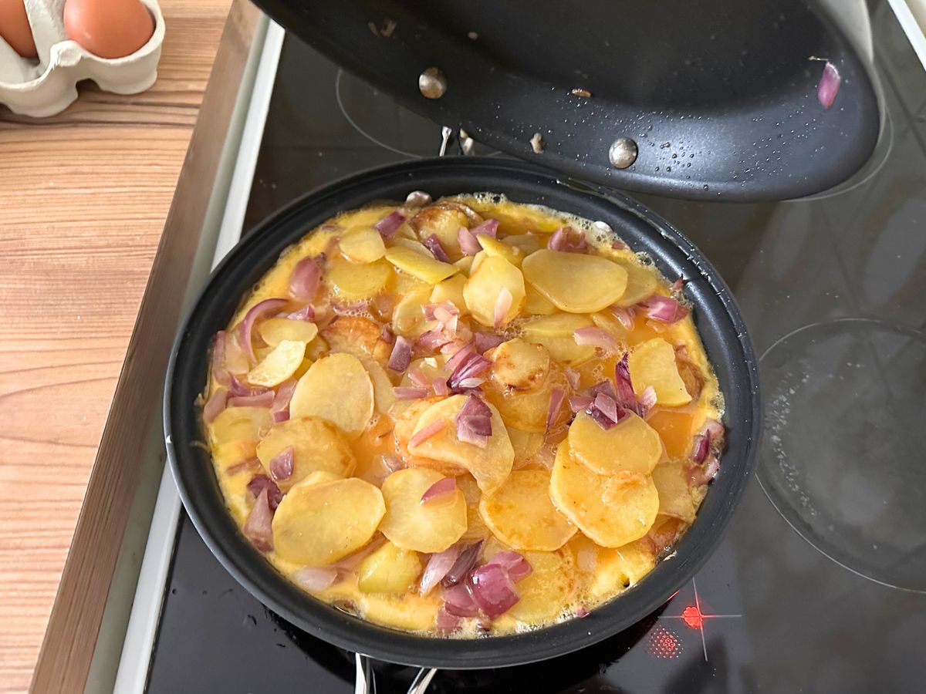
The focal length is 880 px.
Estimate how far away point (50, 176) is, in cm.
41.9
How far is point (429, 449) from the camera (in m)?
0.369
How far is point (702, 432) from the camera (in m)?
0.396
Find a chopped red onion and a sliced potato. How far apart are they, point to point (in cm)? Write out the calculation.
Chopped red onion: pixel (260, 523), depth ~ 36.1 cm
Sliced potato: pixel (326, 520), depth ~ 35.7 cm
Offset in the image plane ~ 2.8 cm
Depth offset = 36.1 - 35.7 = 0.4 cm
Distance = sqrt(offset in the image plane**2 + depth offset**2) = sqrt(2.8**2 + 0.4**2) = 2.8 cm
